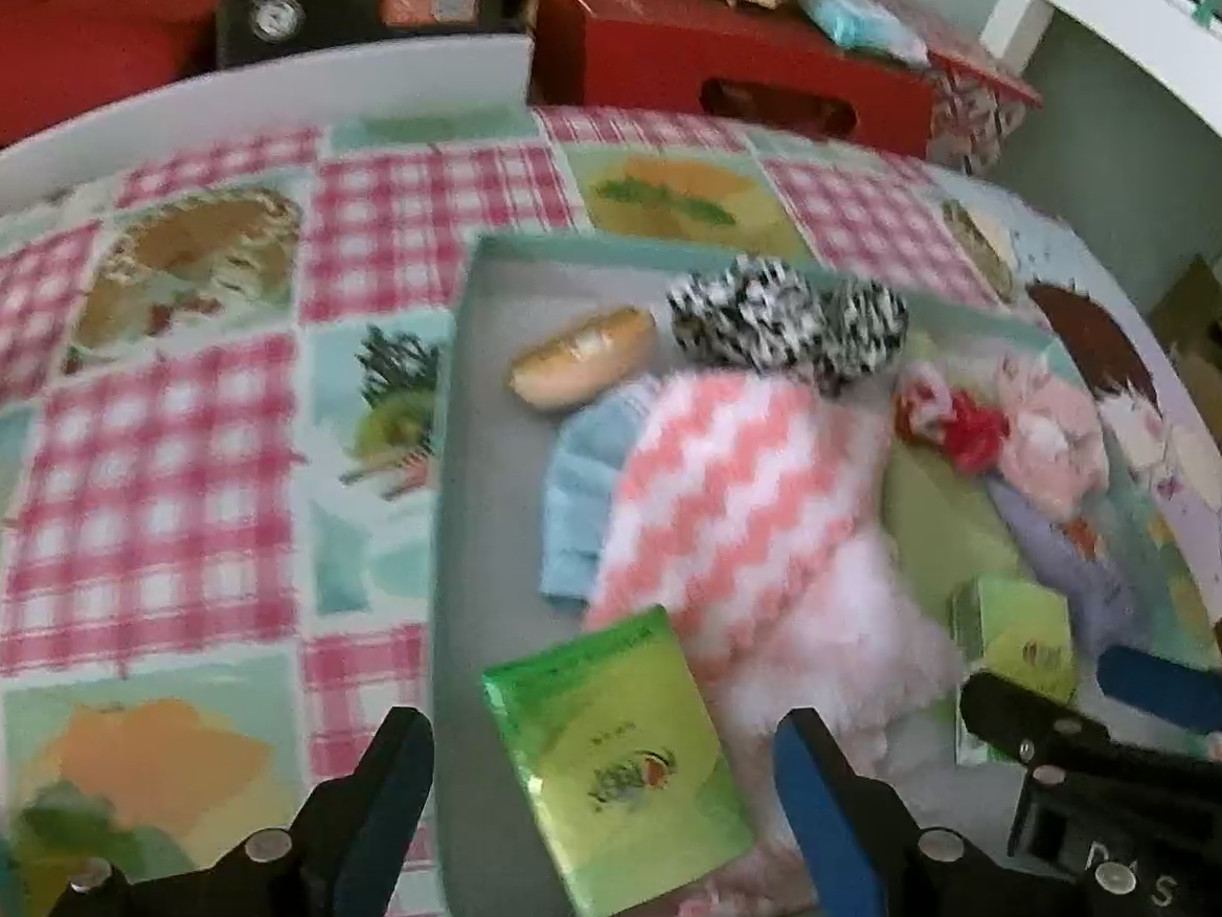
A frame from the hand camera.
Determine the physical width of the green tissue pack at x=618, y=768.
About 4.5cm
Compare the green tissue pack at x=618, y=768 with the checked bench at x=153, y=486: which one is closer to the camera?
The green tissue pack
